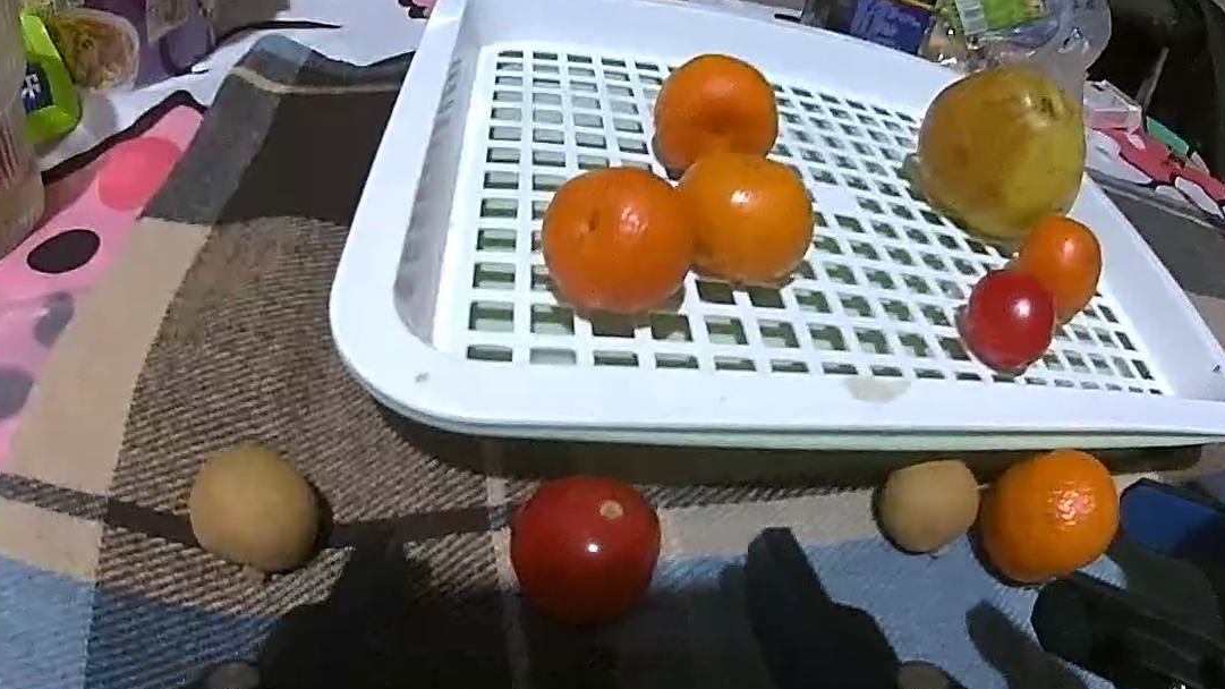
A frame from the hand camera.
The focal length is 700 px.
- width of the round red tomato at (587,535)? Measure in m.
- Approx. 0.028m.
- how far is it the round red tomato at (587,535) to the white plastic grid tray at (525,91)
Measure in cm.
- Approx. 20.3cm.
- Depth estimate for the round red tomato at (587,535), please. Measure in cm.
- Approx. 12.3cm.
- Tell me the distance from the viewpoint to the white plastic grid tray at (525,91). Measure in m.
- Approx. 0.267m.
